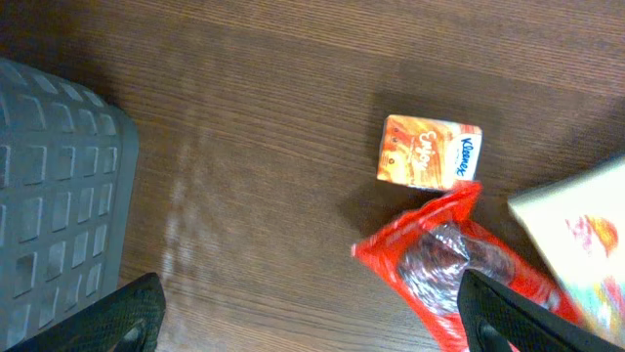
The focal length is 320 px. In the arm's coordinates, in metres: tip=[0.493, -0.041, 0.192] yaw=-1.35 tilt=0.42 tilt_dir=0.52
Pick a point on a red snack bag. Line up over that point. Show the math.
Red snack bag: at (433, 243)
Going straight down, the gripper lands at: (340, 201)
Gap right in the image ≈ 0.075 m
Gap up in the image ≈ -0.026 m
Image right, in the arm's axes = (cos(yaw), sin(yaw)) = (cos(-1.35), sin(-1.35)) = (0.219, -0.976)
Image up, in the arm's axes = (-sin(yaw), cos(yaw)) = (0.976, 0.219)
Move = gap right × image right + gap up × image up = 0.075 × (0.219, -0.976) + (-0.026) × (0.976, 0.219) = (-0.009, -0.079) m
New position = tip + move = (0.493, -0.041) + (-0.009, -0.079) = (0.484, -0.120) m
Length of the move = √((-0.009)² + (-0.079)²) = 0.080 m
Lined up already (within 0.02 m)? 0.080 ≥ 0.02, so no
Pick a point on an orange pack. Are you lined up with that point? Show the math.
Orange pack: at (431, 147)
Going straight down, the gripper lands at: (340, 201)
Gap right in the image ≈ 0.073 m
Gap up in the image ≈ 0.049 m
Image right, in the arm's axes = (cos(yaw), sin(yaw)) = (cos(-1.35), sin(-1.35)) = (0.219, -0.976)
Image up, in the arm's axes = (-sin(yaw), cos(yaw)) = (0.976, 0.219)
Move = gap right × image right + gap up × image up = 0.073 × (0.219, -0.976) + 0.049 × (0.976, 0.219) = (0.064, -0.061) m
New position = tip + move = (0.493, -0.041) + (0.064, -0.061) = (0.557, -0.102) m
Length of the move = √(0.064² + (-0.061)²) = 0.088 m
Lined up (within 0.02 m)? 0.088 ≥ 0.02, so no
